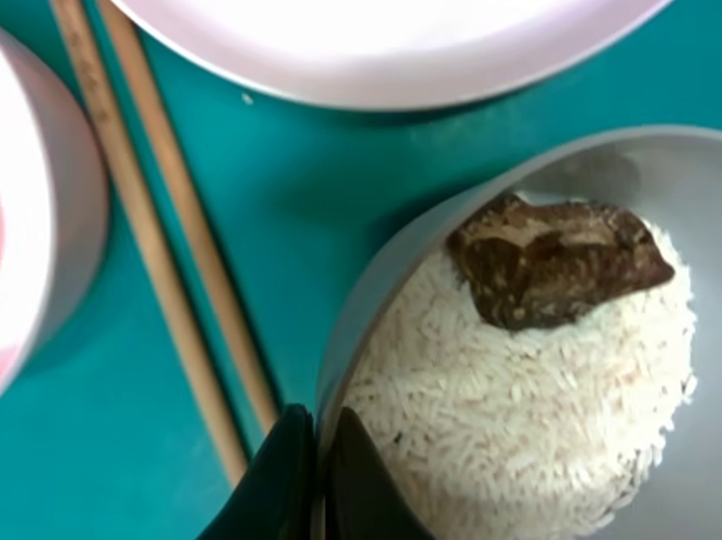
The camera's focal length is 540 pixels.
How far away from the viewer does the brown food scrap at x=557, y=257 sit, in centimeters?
11
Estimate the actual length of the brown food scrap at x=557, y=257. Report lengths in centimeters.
4
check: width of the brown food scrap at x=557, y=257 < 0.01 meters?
No.
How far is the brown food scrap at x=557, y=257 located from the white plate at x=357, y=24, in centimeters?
8
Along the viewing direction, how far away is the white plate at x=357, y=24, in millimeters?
140
